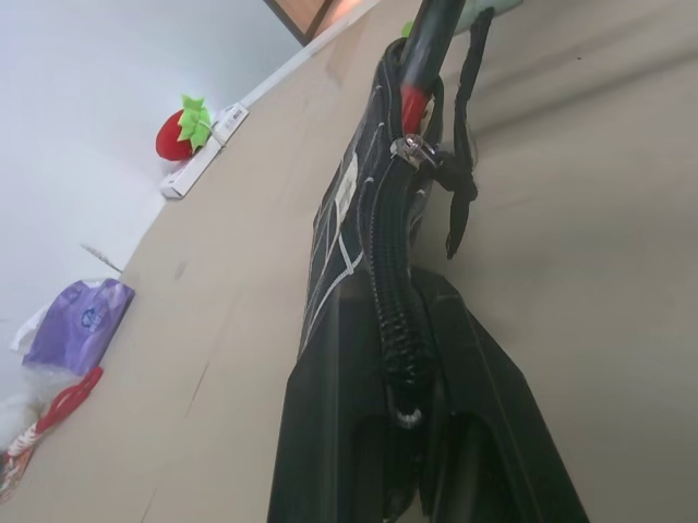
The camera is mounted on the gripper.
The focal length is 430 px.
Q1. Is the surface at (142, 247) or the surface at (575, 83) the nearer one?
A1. Closer: the surface at (575, 83)

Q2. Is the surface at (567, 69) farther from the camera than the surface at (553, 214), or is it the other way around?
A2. The surface at (567, 69) is the farther one.

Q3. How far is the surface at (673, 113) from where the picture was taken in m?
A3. That's 0.15 m.

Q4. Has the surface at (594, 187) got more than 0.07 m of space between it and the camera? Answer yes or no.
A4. yes

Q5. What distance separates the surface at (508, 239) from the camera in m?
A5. Roughly 0.17 m from the viewpoint.

